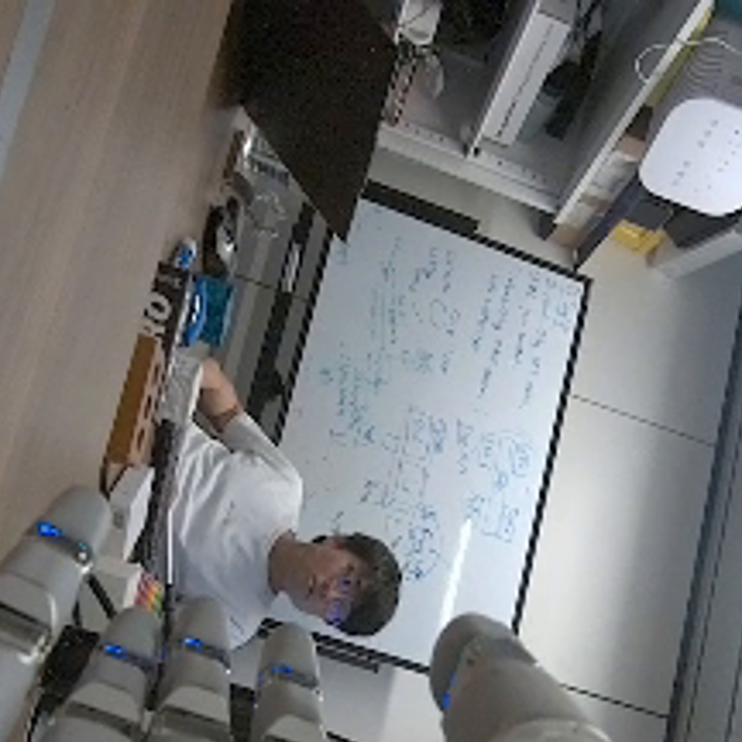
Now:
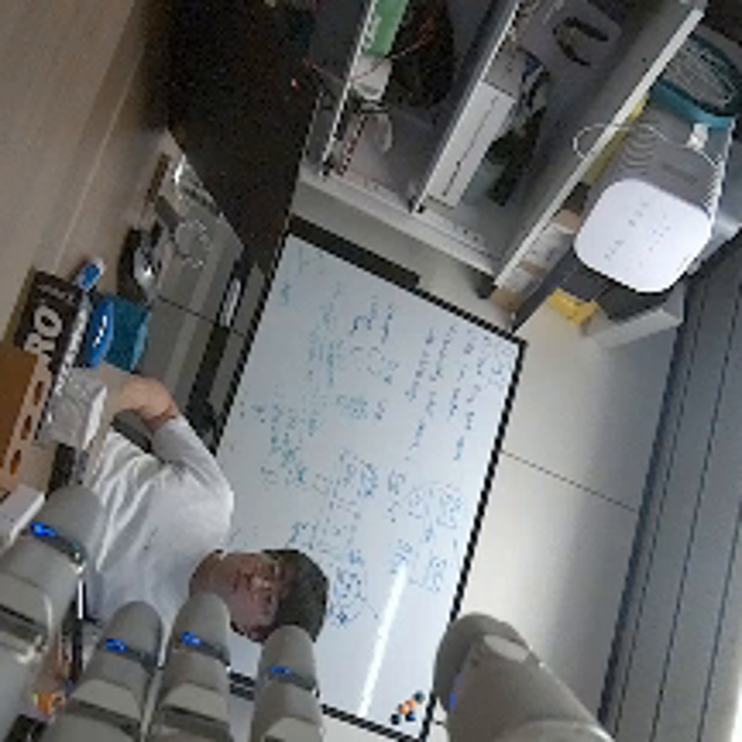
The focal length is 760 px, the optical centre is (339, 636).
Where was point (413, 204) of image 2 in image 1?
[468, 147]
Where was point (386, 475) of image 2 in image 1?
[454, 427]
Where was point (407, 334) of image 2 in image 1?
[468, 283]
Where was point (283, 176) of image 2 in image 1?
[357, 139]
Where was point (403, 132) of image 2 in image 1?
[455, 73]
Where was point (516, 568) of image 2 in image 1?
[590, 513]
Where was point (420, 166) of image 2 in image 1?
[474, 107]
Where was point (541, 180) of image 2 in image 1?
[600, 108]
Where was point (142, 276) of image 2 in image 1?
[225, 252]
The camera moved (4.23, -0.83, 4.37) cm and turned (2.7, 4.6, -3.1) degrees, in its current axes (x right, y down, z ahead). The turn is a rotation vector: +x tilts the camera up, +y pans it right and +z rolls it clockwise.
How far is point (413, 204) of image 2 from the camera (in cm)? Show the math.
Same point in image 1: (468, 147)
Lens distortion: small, but non-square pixels can throw off triangulation
Estimated depth: about 242.3 cm
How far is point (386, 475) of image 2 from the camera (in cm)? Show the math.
Same point in image 1: (454, 427)
Lens distortion: small, but non-square pixels can throw off triangulation
Estimated depth: about 224.9 cm
